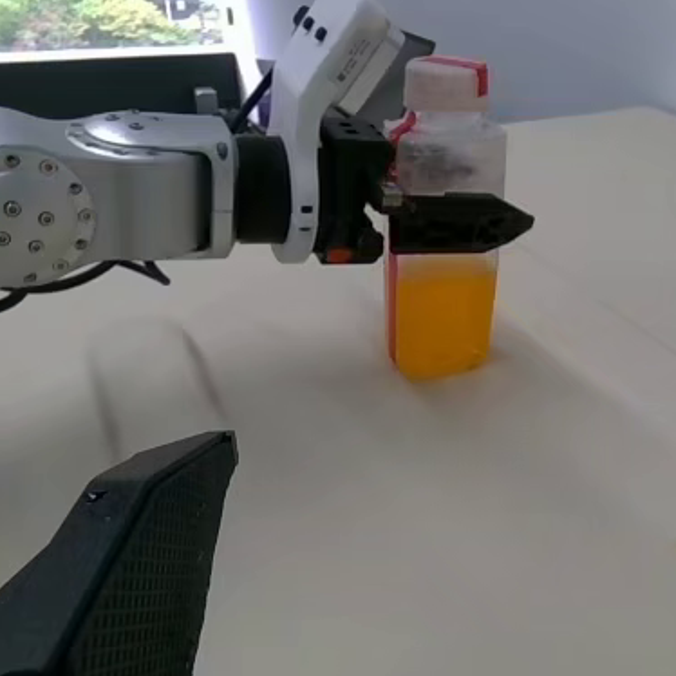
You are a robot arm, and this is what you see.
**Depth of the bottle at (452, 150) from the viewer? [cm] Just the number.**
32.6

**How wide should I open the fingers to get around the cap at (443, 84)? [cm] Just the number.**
2.4

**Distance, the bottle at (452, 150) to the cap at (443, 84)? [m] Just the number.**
0.029

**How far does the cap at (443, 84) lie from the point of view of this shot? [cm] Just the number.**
31.9

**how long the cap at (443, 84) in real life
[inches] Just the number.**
1.5

